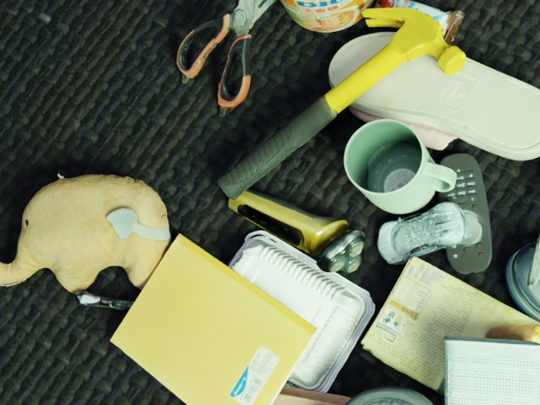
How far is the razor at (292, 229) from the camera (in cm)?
87.1
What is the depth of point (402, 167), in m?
0.786
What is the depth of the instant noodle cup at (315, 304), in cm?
85.0
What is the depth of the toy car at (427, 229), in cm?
84.5
